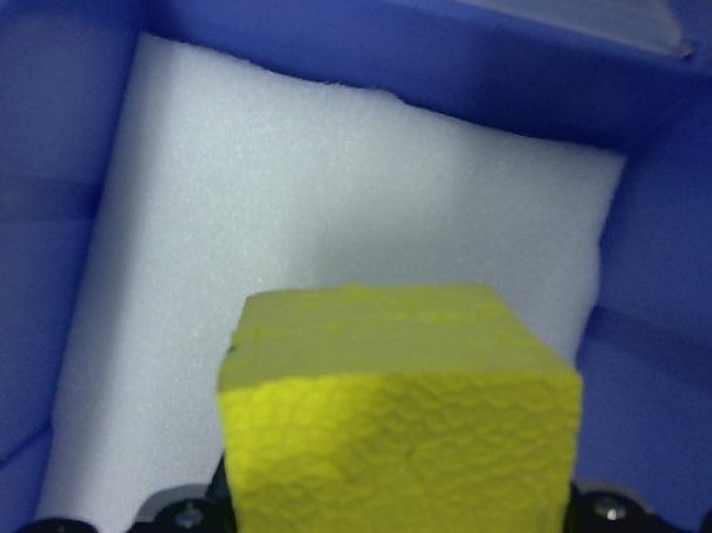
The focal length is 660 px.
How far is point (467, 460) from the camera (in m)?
0.118
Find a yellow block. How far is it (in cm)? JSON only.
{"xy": [398, 417], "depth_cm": 11.6}
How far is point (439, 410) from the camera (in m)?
0.116
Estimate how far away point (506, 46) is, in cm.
19.7
